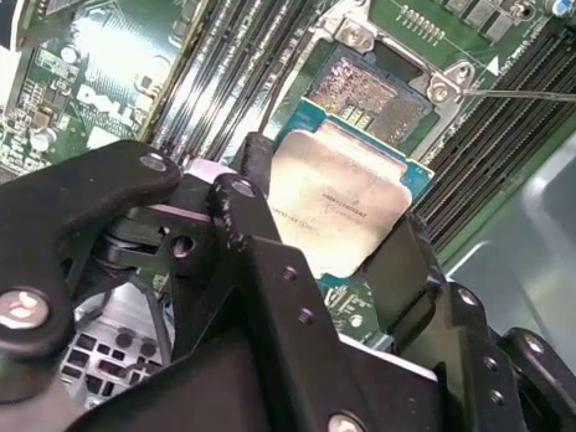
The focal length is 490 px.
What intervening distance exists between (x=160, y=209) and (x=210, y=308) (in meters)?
0.023

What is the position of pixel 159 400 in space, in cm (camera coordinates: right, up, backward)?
(-1.6, -2.3, -6.2)

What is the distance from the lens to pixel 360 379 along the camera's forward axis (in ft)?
0.268

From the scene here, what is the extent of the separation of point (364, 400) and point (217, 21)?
0.586ft

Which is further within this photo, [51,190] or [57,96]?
[57,96]

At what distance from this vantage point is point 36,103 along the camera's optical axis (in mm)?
227

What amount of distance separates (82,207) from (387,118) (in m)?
0.169

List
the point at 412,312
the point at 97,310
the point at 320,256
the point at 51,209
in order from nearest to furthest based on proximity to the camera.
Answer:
1. the point at 51,209
2. the point at 412,312
3. the point at 320,256
4. the point at 97,310

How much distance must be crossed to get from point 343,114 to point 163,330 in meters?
0.144

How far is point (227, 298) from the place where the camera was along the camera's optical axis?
89 millimetres

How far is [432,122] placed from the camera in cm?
22.5

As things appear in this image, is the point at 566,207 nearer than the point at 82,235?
No

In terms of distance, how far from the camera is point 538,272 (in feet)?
0.693

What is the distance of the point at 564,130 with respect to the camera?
22.8cm

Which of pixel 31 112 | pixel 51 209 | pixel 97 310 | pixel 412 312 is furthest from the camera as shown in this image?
pixel 97 310

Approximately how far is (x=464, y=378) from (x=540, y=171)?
18.6 centimetres

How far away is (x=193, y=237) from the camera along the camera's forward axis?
0.346 ft

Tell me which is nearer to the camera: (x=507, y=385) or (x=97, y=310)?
(x=507, y=385)

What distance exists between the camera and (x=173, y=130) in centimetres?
23.0

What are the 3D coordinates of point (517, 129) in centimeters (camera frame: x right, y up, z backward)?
(10.7, 4.0, -22.7)

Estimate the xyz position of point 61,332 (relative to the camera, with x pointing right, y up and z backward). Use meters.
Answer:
(-0.028, -0.014, -0.061)

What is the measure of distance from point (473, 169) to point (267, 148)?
0.457 feet

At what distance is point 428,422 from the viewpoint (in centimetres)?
8.0
